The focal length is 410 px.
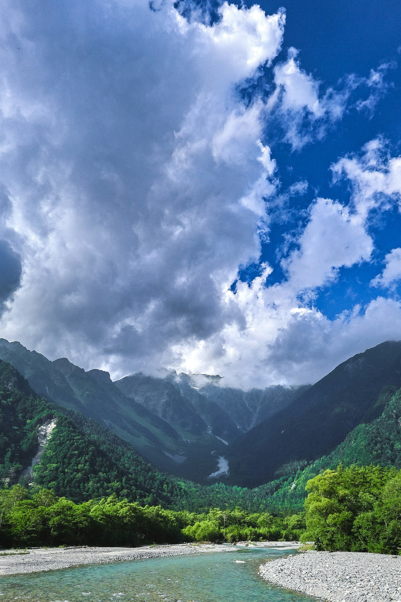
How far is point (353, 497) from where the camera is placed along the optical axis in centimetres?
6150

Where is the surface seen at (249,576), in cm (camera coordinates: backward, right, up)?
(-3628, 514, -2952)

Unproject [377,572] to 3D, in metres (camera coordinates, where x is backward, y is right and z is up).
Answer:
(-29.62, 15.38, -24.10)

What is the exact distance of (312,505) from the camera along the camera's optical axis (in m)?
65.4

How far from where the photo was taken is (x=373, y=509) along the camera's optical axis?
53396mm

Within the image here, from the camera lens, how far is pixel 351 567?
112ft

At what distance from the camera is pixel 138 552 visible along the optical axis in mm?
66192

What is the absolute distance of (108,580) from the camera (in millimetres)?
33036

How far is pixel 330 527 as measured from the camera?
5839 cm

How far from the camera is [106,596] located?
82.1 ft

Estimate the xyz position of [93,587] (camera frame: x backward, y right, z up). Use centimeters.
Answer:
(-2873, -872, -2404)

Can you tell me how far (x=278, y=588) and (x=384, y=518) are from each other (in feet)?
87.6

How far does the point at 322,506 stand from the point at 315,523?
3.24m

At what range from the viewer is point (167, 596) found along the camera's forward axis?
24986 millimetres
